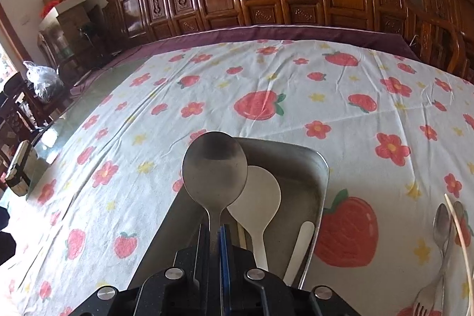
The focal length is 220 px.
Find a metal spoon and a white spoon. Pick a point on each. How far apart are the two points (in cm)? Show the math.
Metal spoon: at (214, 166), depth ~ 14.1 cm
White spoon: at (265, 190), depth ~ 20.7 cm
Difference in the image plane ~ 5.3 cm
Depth difference = 20.7 - 14.1 = 6.6 cm
Total distance = sqrt(difference in the image plane**2 + depth difference**2) = sqrt(5.3**2 + 6.6**2) = 8.5 cm
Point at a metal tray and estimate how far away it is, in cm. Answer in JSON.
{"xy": [300, 170], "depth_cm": 20.3}
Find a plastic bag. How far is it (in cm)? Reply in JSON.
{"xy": [47, 84], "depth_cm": 123.1}
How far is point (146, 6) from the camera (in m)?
1.118
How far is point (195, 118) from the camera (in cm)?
34.5
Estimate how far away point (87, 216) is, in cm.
28.4
